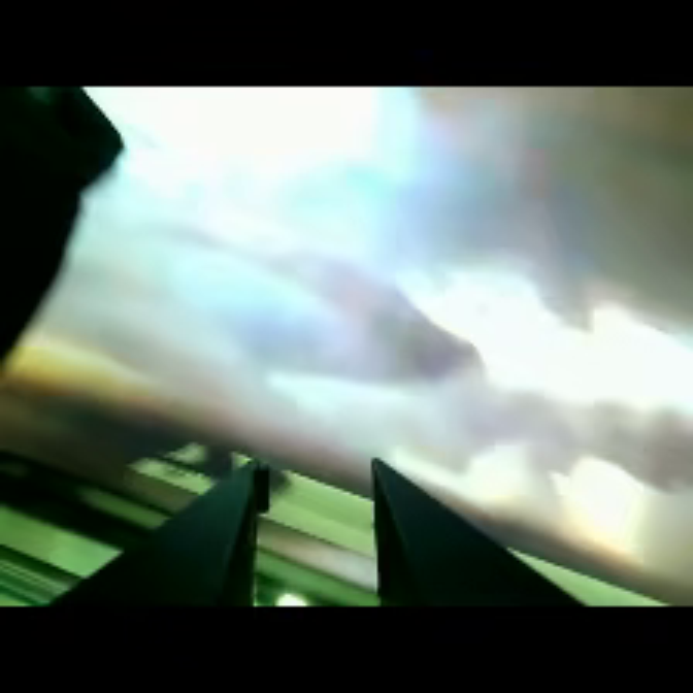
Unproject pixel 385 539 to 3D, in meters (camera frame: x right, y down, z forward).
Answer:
(0.021, 0.039, 0.176)

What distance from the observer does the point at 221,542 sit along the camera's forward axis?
0.484ft

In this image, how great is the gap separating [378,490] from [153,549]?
2.43 inches

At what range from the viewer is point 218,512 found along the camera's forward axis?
162mm

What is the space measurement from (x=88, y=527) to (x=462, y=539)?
0.360 metres

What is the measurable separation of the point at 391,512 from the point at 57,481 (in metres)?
0.356

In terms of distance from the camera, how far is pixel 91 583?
0.424 feet

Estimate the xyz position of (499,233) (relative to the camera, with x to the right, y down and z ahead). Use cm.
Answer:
(10.6, -8.1, 37.8)

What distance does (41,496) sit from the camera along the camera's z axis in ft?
1.541

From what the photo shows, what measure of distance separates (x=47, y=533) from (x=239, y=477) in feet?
1.075

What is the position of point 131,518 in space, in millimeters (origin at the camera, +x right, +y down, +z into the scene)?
(-108, 85, 453)

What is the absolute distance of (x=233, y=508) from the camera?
164 mm

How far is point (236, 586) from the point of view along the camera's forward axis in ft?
0.544

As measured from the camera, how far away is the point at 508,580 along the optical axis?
0.433 feet

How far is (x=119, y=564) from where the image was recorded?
5.38 inches

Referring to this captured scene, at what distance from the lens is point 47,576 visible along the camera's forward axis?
18.31 inches
